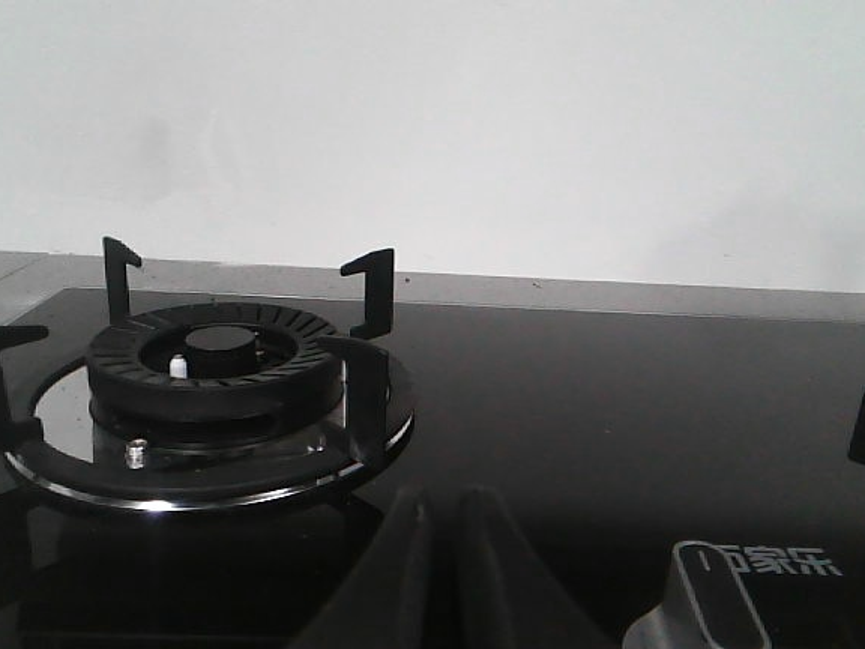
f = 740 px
- axial distance tip to the empty burner @ 209,388: 6.8 inches
